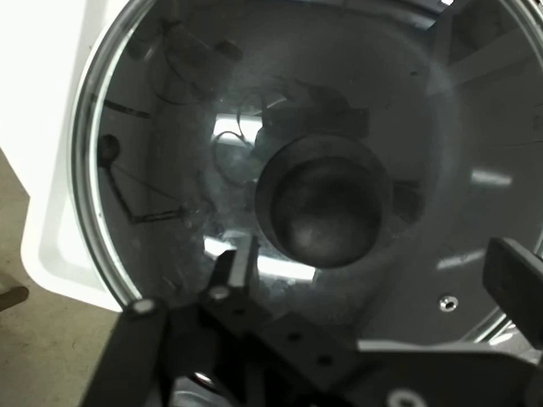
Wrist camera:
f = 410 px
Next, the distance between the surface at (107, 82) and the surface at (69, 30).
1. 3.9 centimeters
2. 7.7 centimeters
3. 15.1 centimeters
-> 3
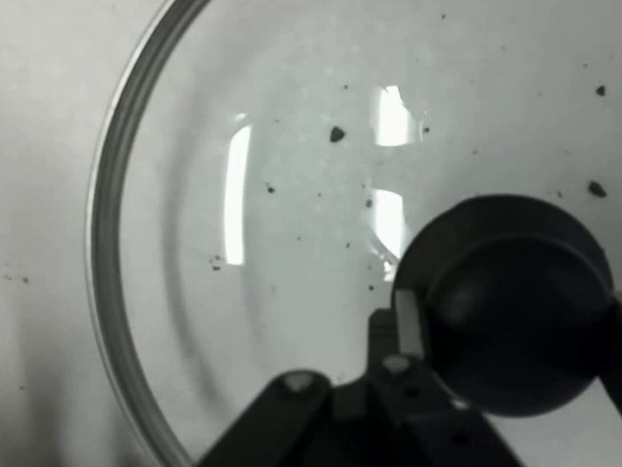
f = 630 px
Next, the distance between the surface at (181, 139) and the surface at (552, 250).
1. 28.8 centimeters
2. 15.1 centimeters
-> 2
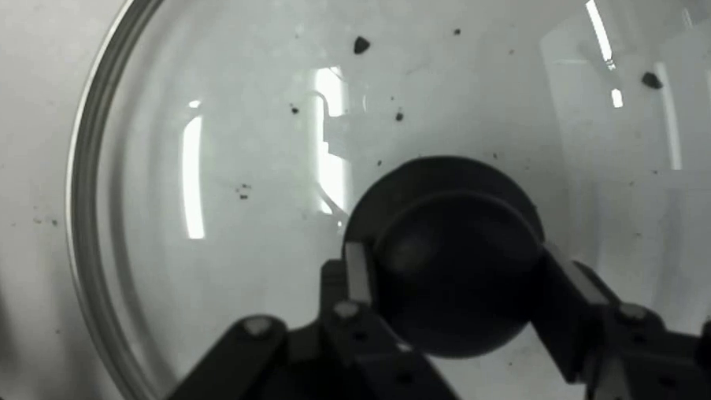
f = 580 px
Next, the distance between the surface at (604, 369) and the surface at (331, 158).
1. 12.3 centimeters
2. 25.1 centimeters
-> 1
